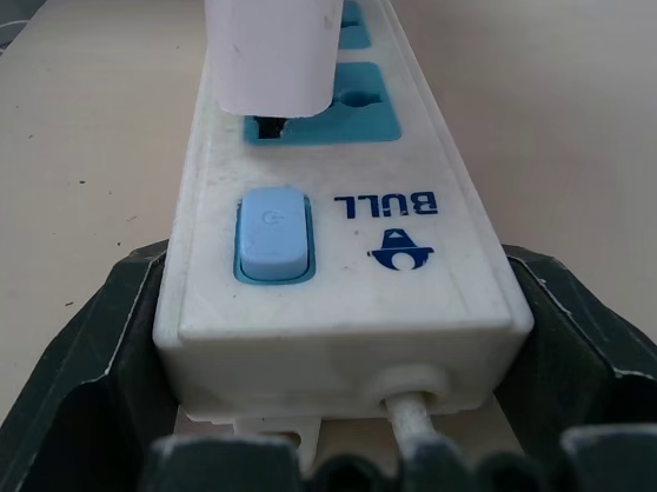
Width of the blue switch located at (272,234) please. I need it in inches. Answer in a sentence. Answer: The blue switch located at (272,234) measures 0.5 inches across.
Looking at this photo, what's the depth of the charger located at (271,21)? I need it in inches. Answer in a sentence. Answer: Seen from the camera, the charger located at (271,21) lies at a depth of 2.9 inches.
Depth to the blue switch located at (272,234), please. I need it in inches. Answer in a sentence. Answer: In this image, the depth of the blue switch located at (272,234) is roughly 2.9 inches.
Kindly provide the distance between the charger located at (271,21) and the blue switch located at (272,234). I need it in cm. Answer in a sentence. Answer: The distance separating the charger located at (271,21) and the blue switch located at (272,234) is roughly 3.4 centimeters.
